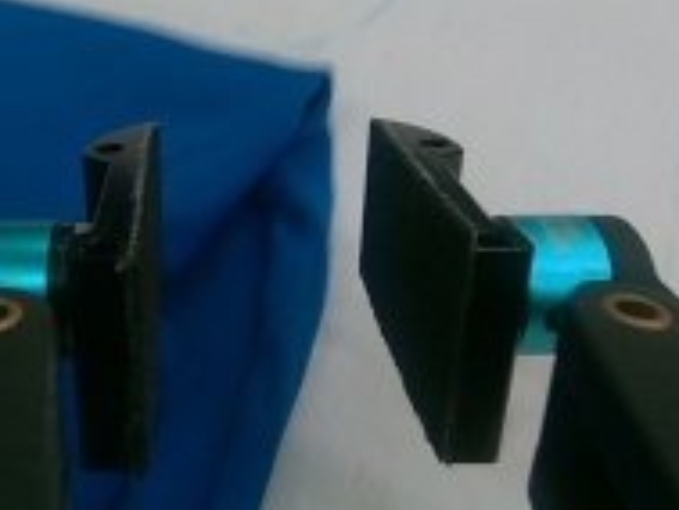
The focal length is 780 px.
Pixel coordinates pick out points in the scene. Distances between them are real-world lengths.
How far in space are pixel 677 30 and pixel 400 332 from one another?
14.1cm

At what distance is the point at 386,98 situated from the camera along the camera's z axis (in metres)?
0.192

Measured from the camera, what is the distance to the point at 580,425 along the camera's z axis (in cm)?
7.4

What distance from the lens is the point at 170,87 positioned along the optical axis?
18.9 cm

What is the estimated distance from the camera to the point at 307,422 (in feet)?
0.495

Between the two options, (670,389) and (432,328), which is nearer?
(670,389)

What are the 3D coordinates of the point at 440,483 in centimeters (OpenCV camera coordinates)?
(1.7, 4.0, 14.6)

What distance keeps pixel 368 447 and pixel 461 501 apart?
18mm

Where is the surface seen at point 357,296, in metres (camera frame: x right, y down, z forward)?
(0.003, 0.008, 0.165)

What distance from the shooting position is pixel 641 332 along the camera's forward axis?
75 mm

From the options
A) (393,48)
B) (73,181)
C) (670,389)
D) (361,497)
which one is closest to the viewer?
(670,389)

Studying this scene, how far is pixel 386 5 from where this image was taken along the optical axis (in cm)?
20.9

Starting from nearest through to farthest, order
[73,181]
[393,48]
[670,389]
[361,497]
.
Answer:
[670,389] → [361,497] → [73,181] → [393,48]

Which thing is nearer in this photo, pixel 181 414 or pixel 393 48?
pixel 181 414

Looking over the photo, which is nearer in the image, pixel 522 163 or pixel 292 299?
pixel 292 299

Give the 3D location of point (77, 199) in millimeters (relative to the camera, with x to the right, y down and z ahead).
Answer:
(-59, -12, 168)

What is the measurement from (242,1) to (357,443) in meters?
0.124

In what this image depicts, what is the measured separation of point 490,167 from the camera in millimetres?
182

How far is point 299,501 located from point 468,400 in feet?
0.213

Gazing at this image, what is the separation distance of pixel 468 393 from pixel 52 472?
4.8cm

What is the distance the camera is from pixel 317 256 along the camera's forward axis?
0.166m

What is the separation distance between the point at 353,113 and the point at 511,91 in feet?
0.123

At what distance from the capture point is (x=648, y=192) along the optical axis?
0.587ft
